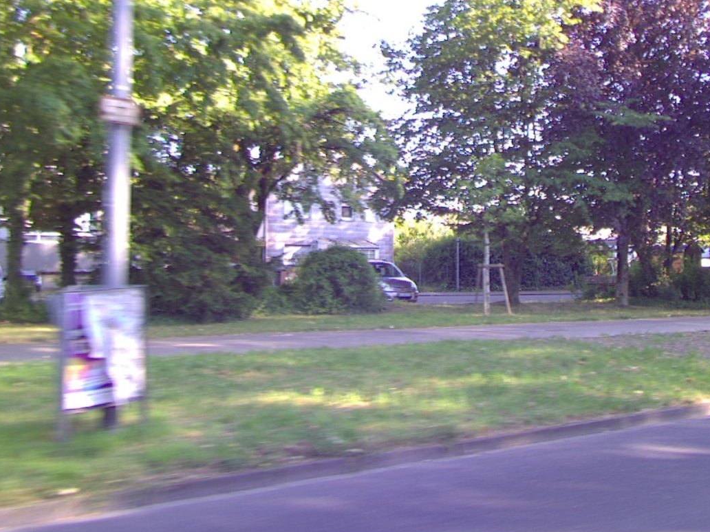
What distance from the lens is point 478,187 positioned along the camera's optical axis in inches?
743

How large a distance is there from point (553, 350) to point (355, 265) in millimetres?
10389

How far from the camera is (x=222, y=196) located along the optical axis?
16.1 metres

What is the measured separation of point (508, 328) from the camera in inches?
545

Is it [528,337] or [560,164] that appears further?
[560,164]

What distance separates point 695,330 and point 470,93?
10.3m

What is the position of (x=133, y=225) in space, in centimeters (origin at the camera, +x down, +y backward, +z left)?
(-99, -1737, 554)

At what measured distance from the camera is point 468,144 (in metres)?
21.5

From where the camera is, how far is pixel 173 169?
570 inches

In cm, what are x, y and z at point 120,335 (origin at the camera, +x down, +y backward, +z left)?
(52, -552, 185)

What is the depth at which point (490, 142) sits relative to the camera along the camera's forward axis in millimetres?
20508

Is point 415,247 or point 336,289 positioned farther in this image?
point 415,247

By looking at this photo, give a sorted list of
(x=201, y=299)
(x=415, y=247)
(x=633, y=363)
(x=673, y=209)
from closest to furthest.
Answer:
(x=633, y=363)
(x=201, y=299)
(x=673, y=209)
(x=415, y=247)

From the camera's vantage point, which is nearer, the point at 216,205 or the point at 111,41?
the point at 111,41

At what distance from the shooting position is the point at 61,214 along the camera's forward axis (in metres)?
16.7

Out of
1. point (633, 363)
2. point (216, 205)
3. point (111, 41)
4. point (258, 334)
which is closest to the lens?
point (111, 41)

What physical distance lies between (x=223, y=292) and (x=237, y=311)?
0.67 m

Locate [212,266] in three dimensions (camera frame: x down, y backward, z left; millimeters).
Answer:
(-2, -15307, 3129)

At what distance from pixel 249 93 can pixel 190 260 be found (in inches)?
162

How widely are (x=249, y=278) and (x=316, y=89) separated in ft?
17.5

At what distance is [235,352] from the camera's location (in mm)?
9205

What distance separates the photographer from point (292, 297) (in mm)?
19197

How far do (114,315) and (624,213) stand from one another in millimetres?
21590
